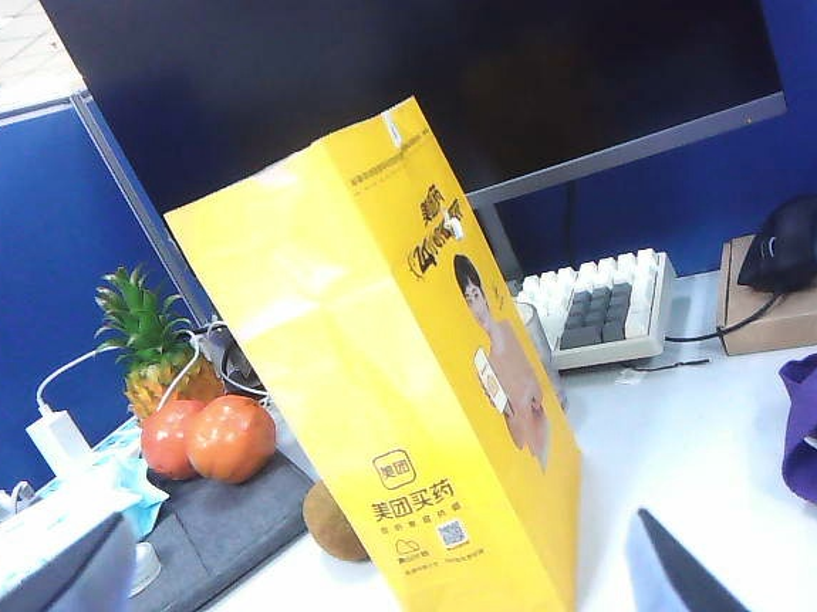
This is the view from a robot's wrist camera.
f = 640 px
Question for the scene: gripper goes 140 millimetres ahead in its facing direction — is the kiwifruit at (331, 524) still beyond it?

Yep.

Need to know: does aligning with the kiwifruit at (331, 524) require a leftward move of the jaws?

Yep.

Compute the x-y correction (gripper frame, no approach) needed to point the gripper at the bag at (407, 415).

Left by 12 millimetres, down by 146 millimetres.

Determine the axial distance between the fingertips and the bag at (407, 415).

171 millimetres.

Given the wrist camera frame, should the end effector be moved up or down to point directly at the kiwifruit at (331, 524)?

Down.

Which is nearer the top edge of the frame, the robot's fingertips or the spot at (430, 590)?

The robot's fingertips.

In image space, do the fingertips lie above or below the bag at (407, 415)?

Below.

